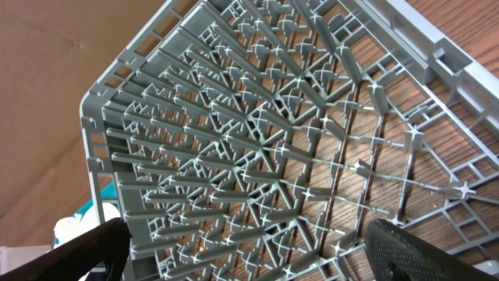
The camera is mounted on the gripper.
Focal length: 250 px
sideways move needed to align with the grey rack @ (182, 112)? Round it.

The left/right gap between the gripper fingers and the grey rack @ (182, 112) measures 5 in left.

gripper pushed 40 in where it points... still short of the grey rack @ (182, 112)? Yes or no?

no

